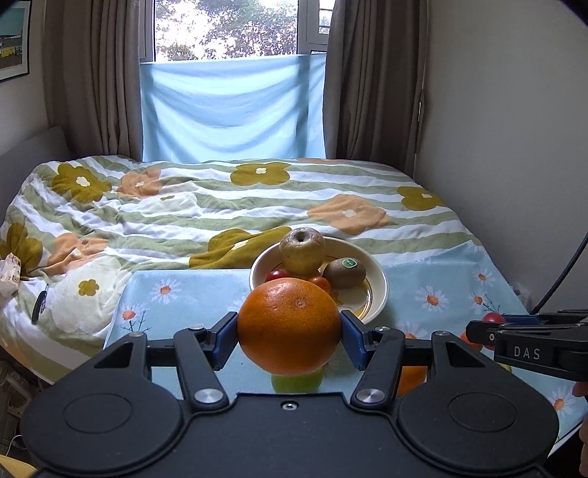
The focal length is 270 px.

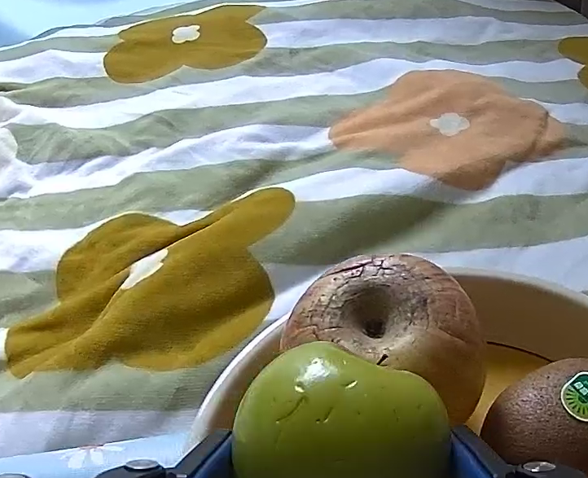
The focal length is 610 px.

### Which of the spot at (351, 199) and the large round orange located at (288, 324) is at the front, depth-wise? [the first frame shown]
the large round orange located at (288, 324)

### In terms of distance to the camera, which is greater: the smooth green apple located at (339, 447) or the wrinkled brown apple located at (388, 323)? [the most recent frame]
the wrinkled brown apple

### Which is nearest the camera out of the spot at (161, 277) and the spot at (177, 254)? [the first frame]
the spot at (161, 277)

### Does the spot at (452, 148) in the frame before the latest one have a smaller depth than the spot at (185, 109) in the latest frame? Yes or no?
no

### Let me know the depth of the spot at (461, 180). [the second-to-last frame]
1054 mm

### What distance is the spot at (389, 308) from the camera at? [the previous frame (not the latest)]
384 mm

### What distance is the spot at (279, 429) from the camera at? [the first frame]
52 mm

